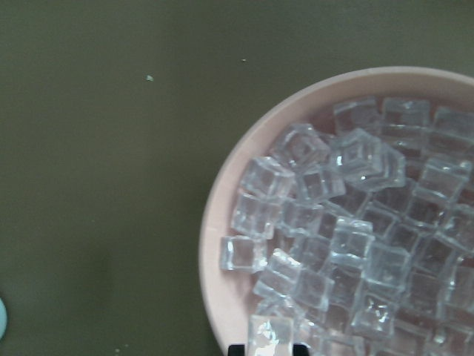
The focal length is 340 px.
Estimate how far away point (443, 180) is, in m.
0.20
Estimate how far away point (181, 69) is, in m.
0.29
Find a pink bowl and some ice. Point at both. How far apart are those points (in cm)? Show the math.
Pink bowl: at (229, 300), depth: about 20.8 cm
Ice: at (242, 252), depth: about 20.4 cm
Gap in the image plane: about 3.1 cm
Depth gap = 20.8 - 20.4 = 0.4 cm
Total distance = sqrt(gap in the image plane^2 + depth gap^2) = sqrt(3.1^2 + 0.4^2) = 3.1 cm
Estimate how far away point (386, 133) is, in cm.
19.9
